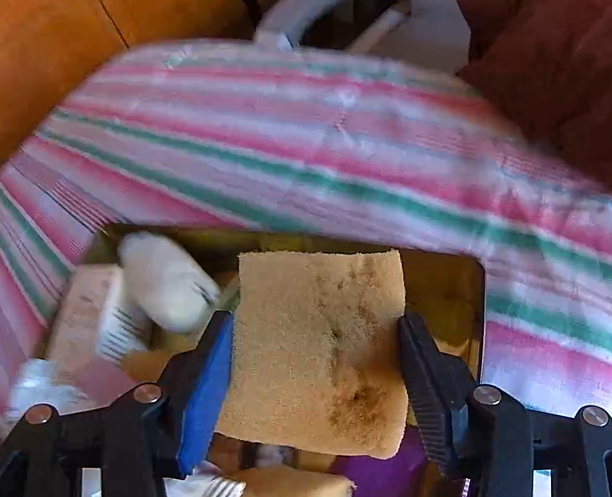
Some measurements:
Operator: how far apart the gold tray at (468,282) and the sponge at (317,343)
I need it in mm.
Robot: About 97 millimetres
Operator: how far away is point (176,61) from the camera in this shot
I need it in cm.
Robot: About 47 centimetres
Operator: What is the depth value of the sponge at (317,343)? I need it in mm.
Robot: About 111 millimetres
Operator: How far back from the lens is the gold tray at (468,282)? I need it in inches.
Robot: About 7 inches
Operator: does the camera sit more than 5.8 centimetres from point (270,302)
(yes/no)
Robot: Yes
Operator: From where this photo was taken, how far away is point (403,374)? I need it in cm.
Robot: About 10 centimetres
